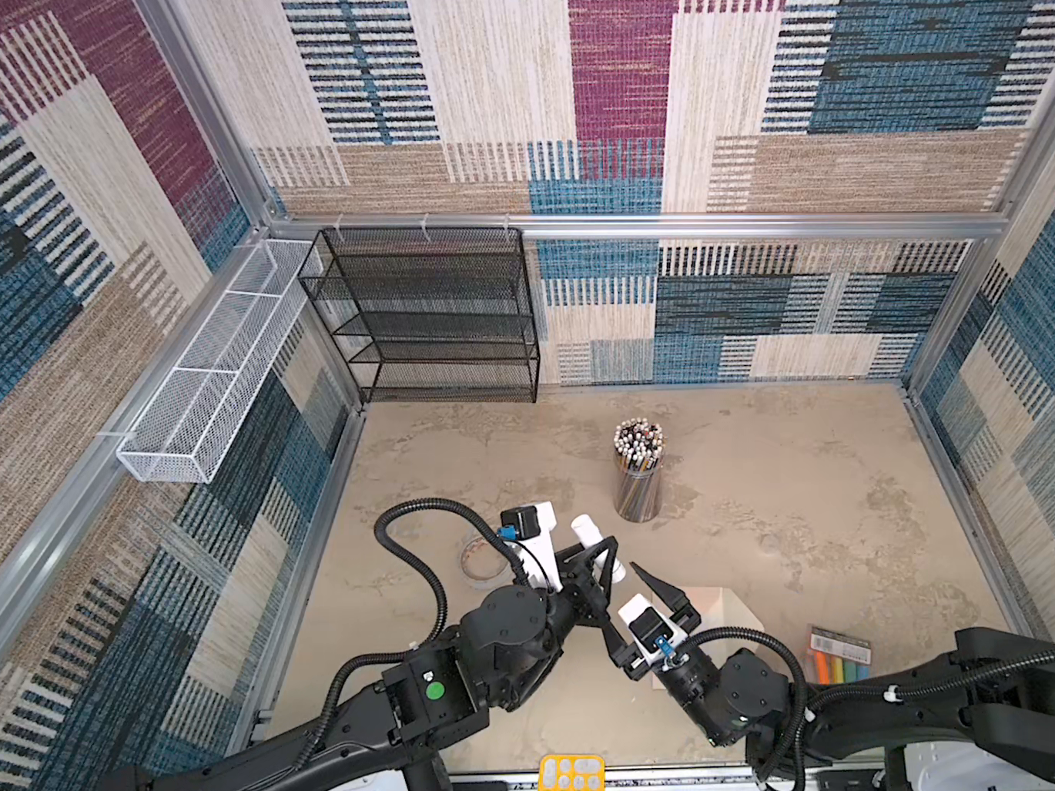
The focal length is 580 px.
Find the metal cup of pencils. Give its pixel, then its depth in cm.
(638, 443), 89.3 cm
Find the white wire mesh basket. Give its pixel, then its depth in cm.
(185, 432), 71.3 cm
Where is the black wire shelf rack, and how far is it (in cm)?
(410, 315), 111.7 cm
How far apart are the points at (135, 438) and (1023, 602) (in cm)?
127.6
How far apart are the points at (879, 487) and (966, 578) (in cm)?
20.1
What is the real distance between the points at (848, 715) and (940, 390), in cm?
85.7
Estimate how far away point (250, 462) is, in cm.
91.2
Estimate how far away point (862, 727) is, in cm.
52.7
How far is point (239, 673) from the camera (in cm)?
88.1
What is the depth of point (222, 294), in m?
0.81
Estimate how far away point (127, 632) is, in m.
0.69
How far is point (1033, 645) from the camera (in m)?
0.47
